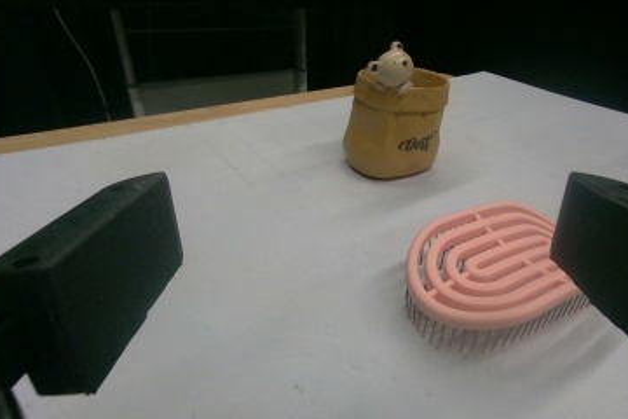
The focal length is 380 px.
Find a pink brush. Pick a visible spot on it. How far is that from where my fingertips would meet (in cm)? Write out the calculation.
Where the fingertips would meet: pixel (364, 193), depth ≈ 10.8 cm
Pink brush: pixel (489, 290), depth ≈ 17.7 cm
Ahead = object depth - fingertip depth = 17.7 - 10.8 = 6.9 cm
Right of the fingertips ≈ 6.1 cm
Down from the fingertips ≈ 4.2 cm
Total distance = √(ahead² + right² + down²) = √(6.9² + 6.1² + 4.2²) = 10.1 cm
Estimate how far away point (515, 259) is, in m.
0.194
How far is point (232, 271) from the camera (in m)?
0.220
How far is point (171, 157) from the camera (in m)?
0.336
